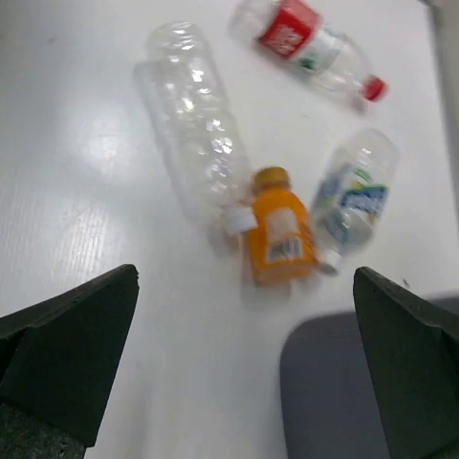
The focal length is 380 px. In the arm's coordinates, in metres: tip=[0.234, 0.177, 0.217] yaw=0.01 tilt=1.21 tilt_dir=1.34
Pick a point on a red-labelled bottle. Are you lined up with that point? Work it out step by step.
Red-labelled bottle: at (302, 38)
Going straight down, the gripper lands at: (122, 303)
Offset right in the picture ≈ 0.171 m
Offset up in the picture ≈ 0.323 m
Picture right, in the arm's axes = (cos(yaw), sin(yaw)) = (cos(0.01), sin(0.01)) = (1.000, 0.010)
Picture up, in the arm's axes = (-sin(yaw), cos(yaw)) = (-0.010, 1.000)
Move = offset right × picture right + offset up × picture up = 0.171 × (1.000, 0.010) + 0.323 × (-0.010, 1.000) = (0.168, 0.325) m
Goal = tip + move = (0.234, 0.177) + (0.168, 0.325) = (0.402, 0.502) m
Length of the move = √(0.168² + 0.325²) = 0.366 m
Lined up (within 0.02 m)? 0.366 ≥ 0.02, so no
